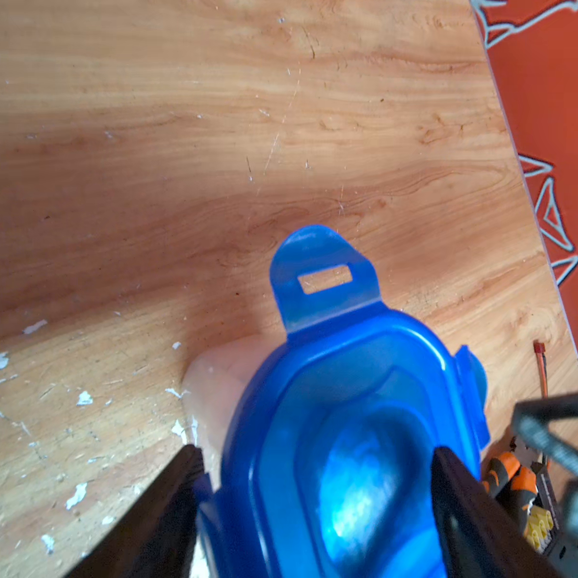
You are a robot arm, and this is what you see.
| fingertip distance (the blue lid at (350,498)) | 13 mm |
